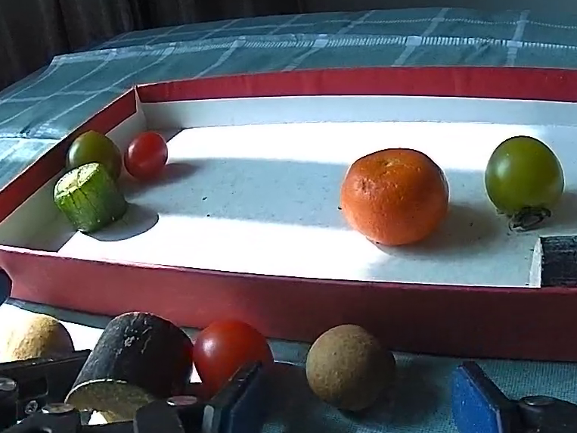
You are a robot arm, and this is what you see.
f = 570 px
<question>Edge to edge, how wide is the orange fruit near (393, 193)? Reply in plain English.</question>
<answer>It's about 1.7 inches across.</answer>
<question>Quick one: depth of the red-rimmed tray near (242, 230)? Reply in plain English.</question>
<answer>I'd say 10.2 inches.</answer>
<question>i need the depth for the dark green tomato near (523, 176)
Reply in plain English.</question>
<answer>I'd estimate 9.0 inches.</answer>
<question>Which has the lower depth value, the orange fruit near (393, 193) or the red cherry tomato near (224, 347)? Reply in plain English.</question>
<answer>That would be the red cherry tomato.</answer>
